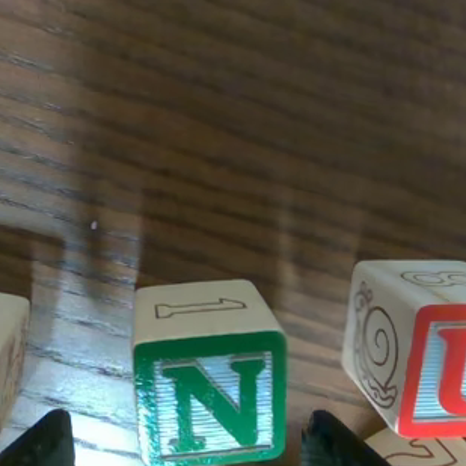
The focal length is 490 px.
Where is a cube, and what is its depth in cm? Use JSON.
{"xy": [208, 338], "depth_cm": 9.1}
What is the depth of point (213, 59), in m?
0.11
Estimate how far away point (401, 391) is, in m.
0.10
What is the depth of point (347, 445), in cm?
7.4
